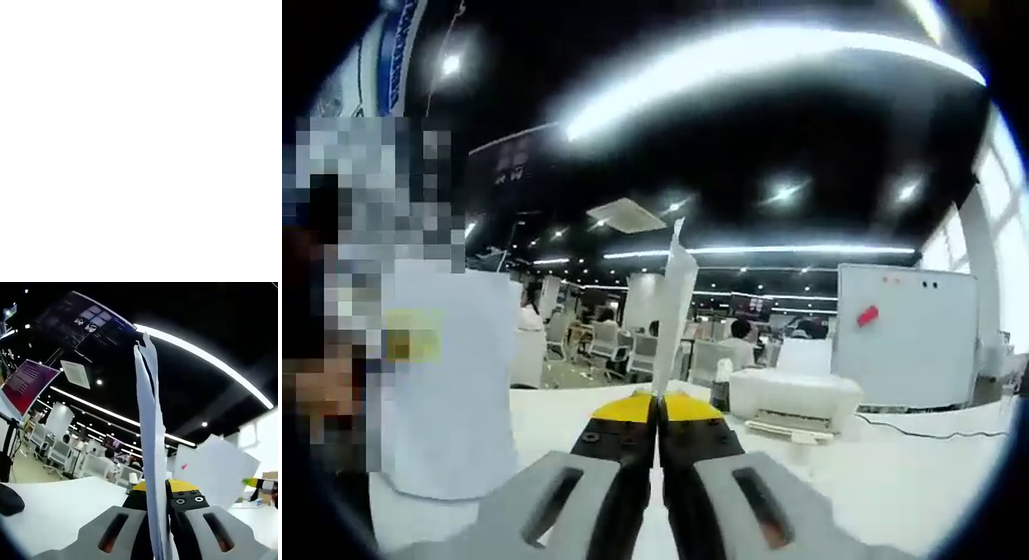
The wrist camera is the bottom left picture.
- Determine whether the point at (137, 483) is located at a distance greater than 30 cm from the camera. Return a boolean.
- true
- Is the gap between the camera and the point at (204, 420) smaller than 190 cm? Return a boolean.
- false
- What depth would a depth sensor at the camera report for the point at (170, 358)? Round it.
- 200 cm
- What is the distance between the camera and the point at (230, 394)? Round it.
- 201 cm
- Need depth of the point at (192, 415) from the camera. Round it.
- 320 cm
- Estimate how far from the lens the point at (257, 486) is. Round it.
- 16 cm
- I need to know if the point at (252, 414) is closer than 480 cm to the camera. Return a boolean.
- true
